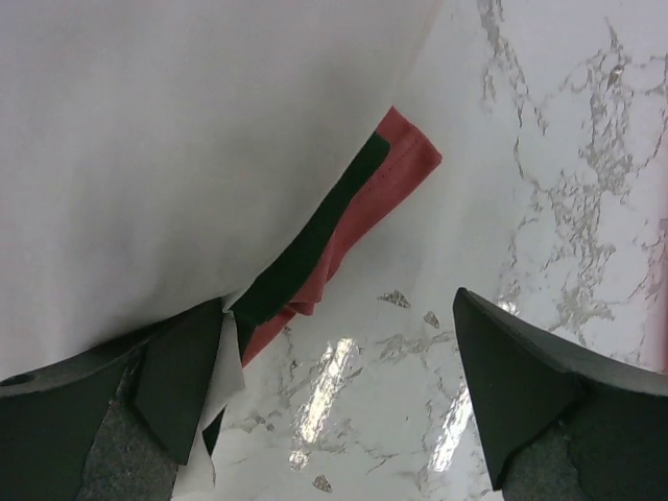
The pink cloth at (413, 157) lies roughly 6.6 centimeters from the fingertips.
